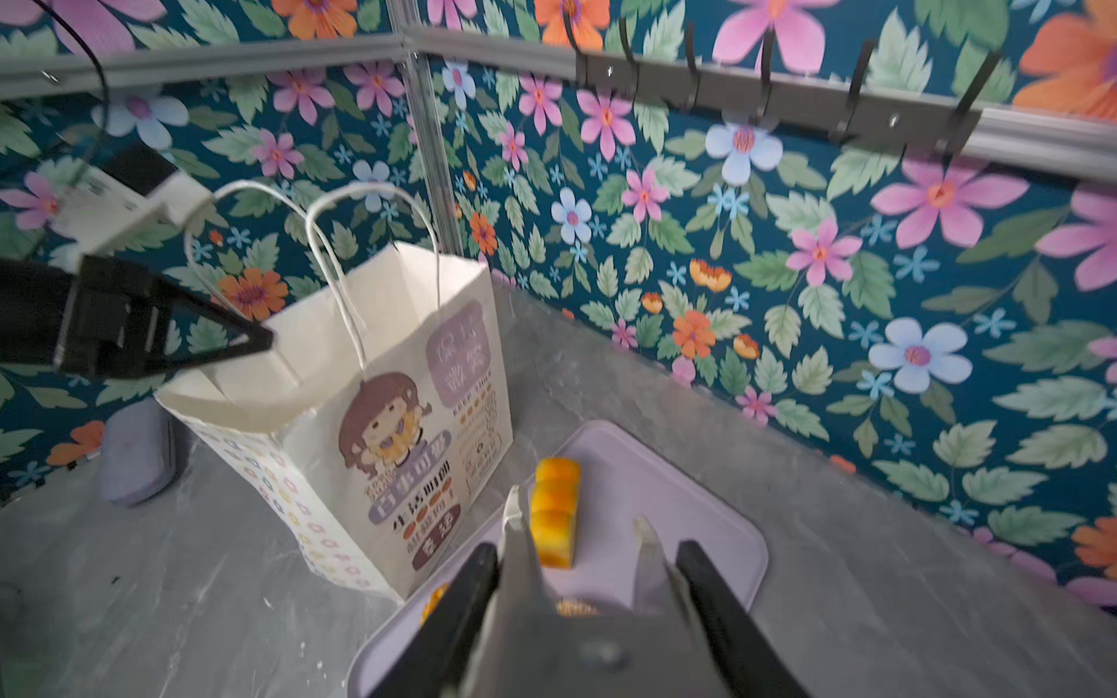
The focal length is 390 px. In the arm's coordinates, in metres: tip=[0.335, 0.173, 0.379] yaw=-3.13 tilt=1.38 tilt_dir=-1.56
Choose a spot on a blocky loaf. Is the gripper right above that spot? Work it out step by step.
Blocky loaf: pixel (552, 513)
Where the gripper would land: below the image
Offset right in the image ≈ -0.019 m
Offset up in the image ≈ 0.172 m
Image right, in the arm's axes = (cos(yaw), sin(yaw)) = (cos(-3.13), sin(-3.13)) = (-1.000, -0.012)
Image up, in the arm's axes = (-sin(yaw), cos(yaw)) = (0.012, -1.000)
Move = offset right · image right + offset up · image up = -0.019 · (-1.000, -0.012) + 0.172 · (0.012, -1.000) = (0.021, -0.172) m
New position = tip + move = (0.335, 0.173) + (0.021, -0.172) = (0.356, 0.001) m
Distance to move = √(0.021² + (-0.172)²) = 0.173 m
Lined up (within 0.02 m)? 0.173 ≥ 0.02, so no
